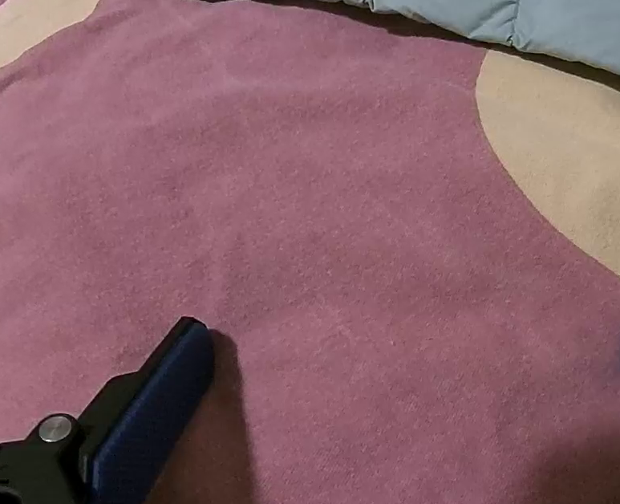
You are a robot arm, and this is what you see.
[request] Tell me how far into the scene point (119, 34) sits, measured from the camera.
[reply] around 19.2 centimetres
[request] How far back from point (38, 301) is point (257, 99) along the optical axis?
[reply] around 2.1 centimetres
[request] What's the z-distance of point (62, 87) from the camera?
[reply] around 18.1 centimetres
